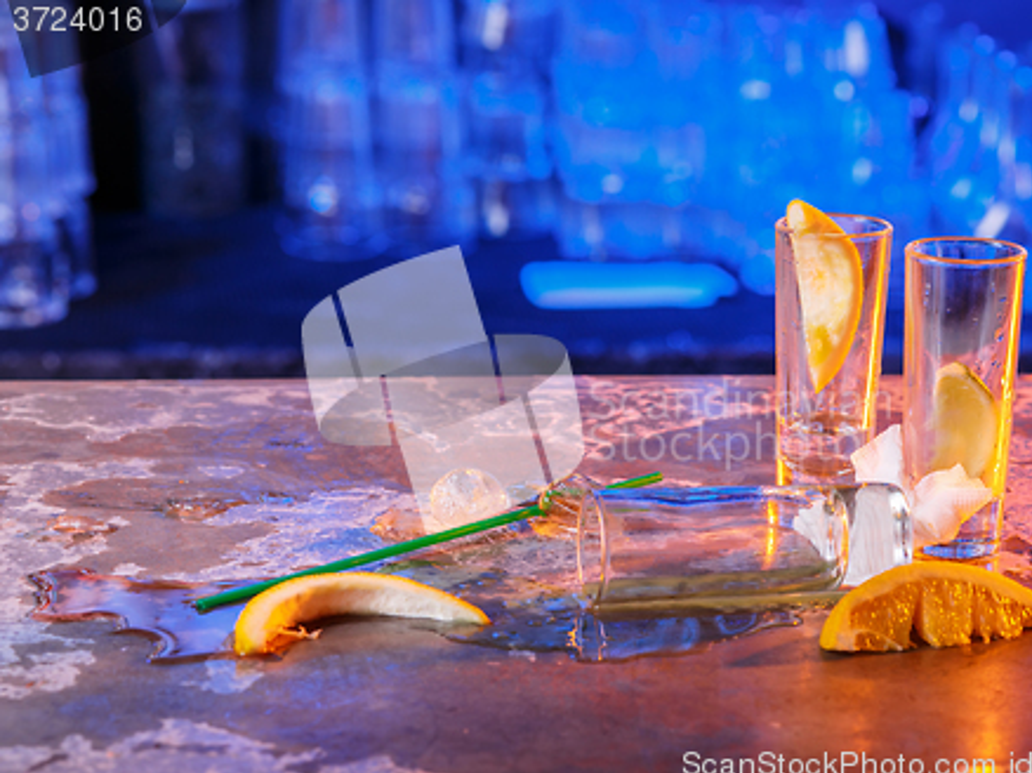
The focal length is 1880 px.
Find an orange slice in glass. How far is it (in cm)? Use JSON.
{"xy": [825, 288], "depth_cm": 65.1}
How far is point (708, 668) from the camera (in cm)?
54.3
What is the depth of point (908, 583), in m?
0.56
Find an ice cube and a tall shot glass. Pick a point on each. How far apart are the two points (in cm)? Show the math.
Ice cube: at (467, 498), depth ~ 63.9 cm
Tall shot glass: at (962, 371), depth ~ 60.0 cm
Offset across the image ~ 16.6 cm
Depth offset = 63.9 - 60.0 = 3.9 cm
Distance = sqrt(offset across the image**2 + depth offset**2) = sqrt(16.6**2 + 3.9**2) = 17.1 cm
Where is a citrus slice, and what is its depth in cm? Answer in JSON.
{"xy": [340, 599], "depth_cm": 56.8}
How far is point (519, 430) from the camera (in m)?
0.75
